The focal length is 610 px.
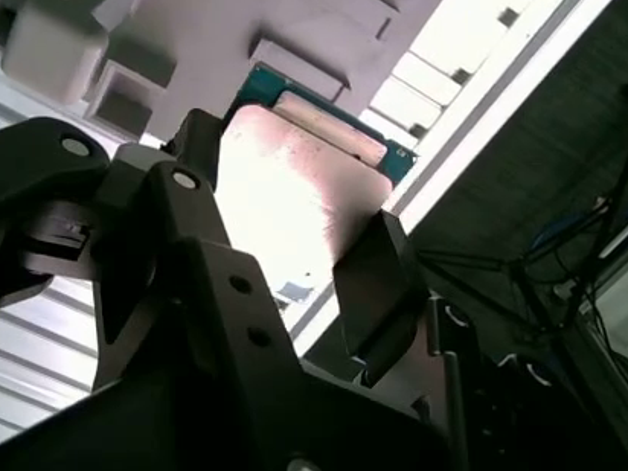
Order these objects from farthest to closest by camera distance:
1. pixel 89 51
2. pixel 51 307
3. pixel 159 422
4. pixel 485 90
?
pixel 51 307, pixel 485 90, pixel 89 51, pixel 159 422

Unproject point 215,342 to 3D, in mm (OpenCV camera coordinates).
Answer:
(-13, 14, 78)

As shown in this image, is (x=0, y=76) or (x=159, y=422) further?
(x=0, y=76)

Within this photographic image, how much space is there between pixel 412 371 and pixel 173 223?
53 mm

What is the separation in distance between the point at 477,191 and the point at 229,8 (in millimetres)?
1126

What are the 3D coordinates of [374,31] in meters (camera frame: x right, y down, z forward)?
(0.031, -0.108, 0.323)

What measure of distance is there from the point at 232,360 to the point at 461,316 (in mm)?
67

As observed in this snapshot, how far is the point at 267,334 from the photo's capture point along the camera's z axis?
0.083 metres

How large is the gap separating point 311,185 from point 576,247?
135.3cm

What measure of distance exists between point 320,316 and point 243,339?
37.6cm

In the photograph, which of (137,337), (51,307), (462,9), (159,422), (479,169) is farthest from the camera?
(479,169)

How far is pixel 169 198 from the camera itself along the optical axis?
103mm

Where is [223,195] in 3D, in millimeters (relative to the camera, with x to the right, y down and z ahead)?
(-22, -10, 146)

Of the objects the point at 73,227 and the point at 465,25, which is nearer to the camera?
the point at 73,227

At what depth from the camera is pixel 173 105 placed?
1.149ft

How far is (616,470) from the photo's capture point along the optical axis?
9.9 cm

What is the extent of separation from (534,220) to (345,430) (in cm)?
143.2

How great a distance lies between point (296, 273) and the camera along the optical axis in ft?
0.533

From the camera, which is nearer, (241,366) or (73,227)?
(241,366)

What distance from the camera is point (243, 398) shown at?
2.76 inches

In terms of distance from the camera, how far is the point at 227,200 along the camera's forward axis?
5.77 inches

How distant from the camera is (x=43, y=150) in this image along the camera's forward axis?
9.9 centimetres

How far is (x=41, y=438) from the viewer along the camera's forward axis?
6.2 cm
